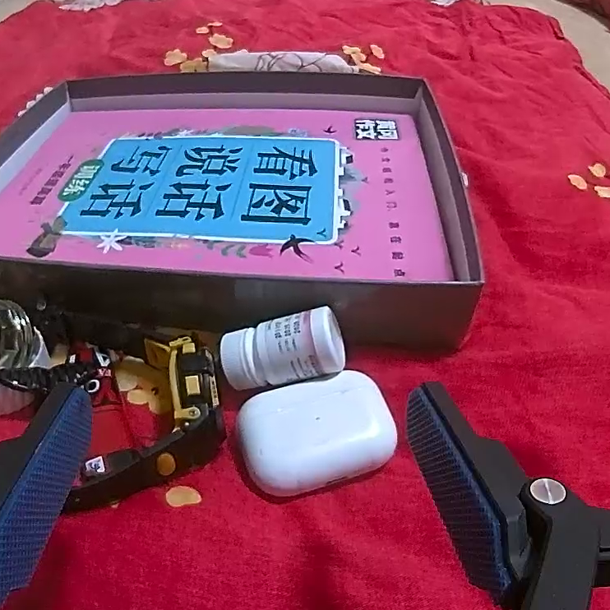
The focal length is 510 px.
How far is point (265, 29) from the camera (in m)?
0.514
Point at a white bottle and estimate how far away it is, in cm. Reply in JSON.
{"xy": [287, 349], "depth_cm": 19.4}
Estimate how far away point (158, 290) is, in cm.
21.8
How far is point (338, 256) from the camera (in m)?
0.253
